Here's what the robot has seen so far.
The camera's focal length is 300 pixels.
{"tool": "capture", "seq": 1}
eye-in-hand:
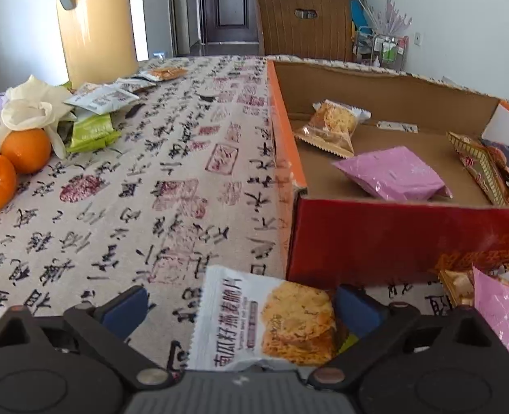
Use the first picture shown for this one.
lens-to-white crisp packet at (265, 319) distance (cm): 13
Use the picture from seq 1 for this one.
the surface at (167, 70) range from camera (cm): 45
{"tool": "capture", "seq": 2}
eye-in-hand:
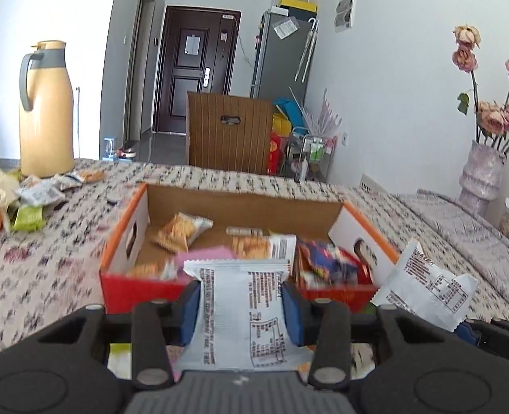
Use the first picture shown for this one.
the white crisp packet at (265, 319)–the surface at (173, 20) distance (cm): 361
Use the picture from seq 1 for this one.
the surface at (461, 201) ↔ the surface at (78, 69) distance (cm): 58
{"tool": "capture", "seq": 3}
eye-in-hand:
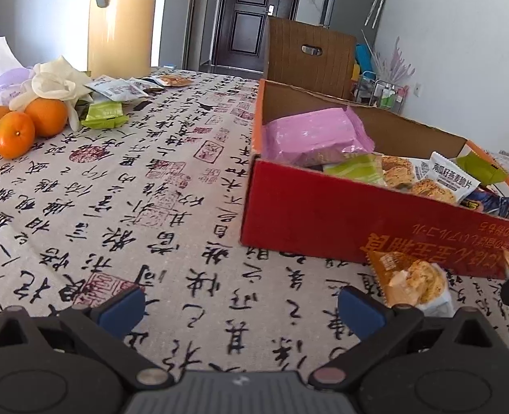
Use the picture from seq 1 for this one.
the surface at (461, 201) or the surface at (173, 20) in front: surface at (461, 201)
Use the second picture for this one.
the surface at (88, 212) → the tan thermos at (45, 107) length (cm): 28
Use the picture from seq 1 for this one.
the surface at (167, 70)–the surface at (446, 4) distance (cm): 159
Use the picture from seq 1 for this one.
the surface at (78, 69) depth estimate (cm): 42
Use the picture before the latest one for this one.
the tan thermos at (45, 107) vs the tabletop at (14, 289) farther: tan thermos
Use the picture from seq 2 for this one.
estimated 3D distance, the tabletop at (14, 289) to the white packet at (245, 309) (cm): 30
